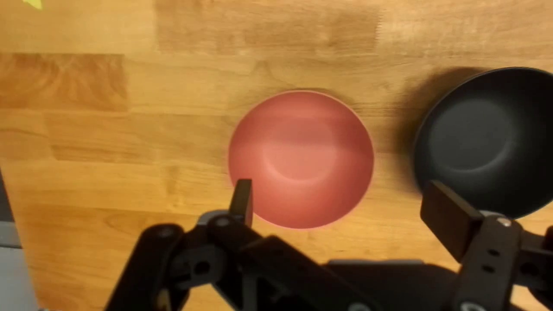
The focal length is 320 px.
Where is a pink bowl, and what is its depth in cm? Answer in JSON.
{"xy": [301, 157], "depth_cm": 42.9}
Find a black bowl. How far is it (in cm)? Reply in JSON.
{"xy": [473, 133], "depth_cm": 39.5}
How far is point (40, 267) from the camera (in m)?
0.551
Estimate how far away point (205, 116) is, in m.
0.430
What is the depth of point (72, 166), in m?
0.479
